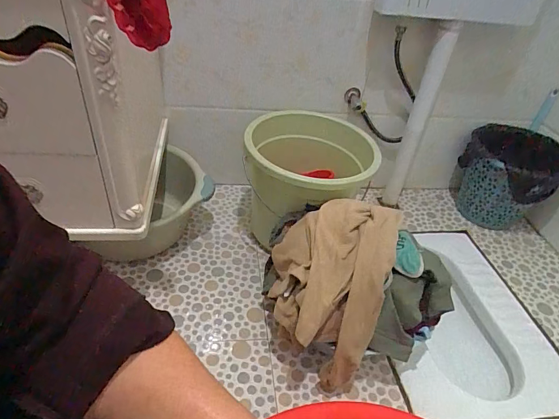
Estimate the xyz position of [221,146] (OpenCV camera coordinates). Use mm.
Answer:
(-176, -189, 1114)

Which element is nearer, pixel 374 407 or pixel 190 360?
pixel 190 360

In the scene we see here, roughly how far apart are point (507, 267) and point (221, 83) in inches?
36.88

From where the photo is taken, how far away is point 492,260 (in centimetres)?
106.7

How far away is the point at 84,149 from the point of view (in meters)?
0.570

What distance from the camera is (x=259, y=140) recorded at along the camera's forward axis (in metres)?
1.019

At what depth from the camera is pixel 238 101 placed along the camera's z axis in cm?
101.6

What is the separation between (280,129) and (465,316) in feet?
2.132

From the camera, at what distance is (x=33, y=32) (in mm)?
465

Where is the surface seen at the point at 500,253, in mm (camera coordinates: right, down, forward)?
(636, 127, 1087)

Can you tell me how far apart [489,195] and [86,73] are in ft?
3.492

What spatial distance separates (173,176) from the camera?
103.9 cm

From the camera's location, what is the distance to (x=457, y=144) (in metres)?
1.242

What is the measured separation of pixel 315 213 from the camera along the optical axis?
732mm

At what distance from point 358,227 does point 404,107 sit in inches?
22.27

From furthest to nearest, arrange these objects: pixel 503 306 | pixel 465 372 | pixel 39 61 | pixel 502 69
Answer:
pixel 502 69 > pixel 503 306 > pixel 465 372 > pixel 39 61

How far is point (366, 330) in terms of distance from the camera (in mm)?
653

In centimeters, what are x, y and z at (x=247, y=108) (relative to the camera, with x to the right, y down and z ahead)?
(-8.5, -26.7, 99.0)

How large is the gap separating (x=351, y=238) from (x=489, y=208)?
25.89 inches

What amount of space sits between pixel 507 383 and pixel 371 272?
0.418 m

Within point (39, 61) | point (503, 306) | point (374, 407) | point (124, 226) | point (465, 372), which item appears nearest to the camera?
point (39, 61)

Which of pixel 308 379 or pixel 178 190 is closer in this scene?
pixel 308 379

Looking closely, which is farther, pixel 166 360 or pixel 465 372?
pixel 465 372
